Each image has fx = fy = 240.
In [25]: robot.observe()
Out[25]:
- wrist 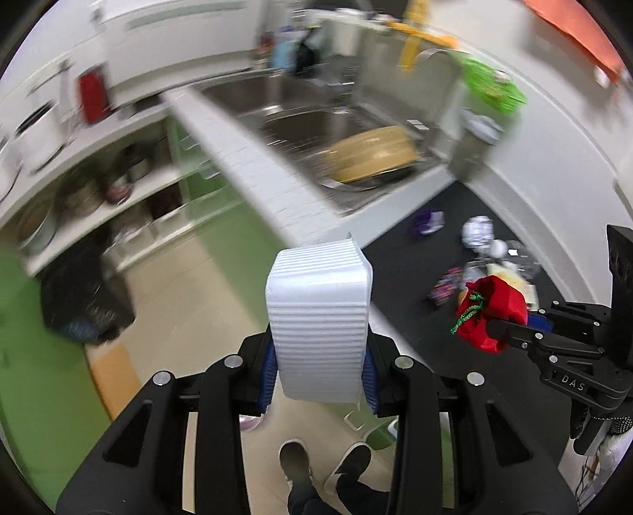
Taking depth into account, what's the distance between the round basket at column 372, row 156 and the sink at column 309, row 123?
around 31 cm
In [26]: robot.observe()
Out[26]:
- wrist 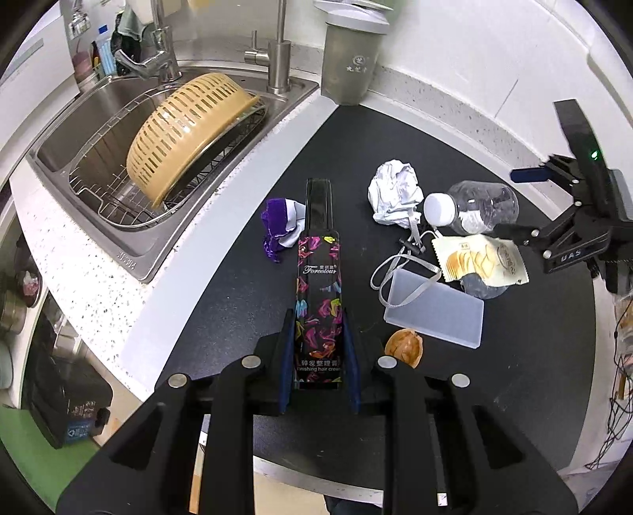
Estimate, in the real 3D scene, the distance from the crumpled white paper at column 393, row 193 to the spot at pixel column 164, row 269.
around 22 cm
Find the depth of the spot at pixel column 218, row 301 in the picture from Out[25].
around 108 cm
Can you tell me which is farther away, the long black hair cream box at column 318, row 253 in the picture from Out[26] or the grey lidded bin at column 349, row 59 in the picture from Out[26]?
the grey lidded bin
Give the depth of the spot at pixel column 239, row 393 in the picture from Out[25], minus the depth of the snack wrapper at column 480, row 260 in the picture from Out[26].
-14 cm
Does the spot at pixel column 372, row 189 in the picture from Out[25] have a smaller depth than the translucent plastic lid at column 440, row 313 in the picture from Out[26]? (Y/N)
N
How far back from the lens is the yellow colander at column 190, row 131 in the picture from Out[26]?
around 19 cm
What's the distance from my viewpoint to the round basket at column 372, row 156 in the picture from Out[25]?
around 39 cm
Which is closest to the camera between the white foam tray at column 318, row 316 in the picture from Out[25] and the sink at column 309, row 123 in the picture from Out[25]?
the white foam tray
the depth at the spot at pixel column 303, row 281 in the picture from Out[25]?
around 8 cm
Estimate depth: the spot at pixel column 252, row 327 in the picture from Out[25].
around 105 cm
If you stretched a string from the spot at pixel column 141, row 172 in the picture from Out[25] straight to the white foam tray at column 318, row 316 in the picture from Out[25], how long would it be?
around 117 cm
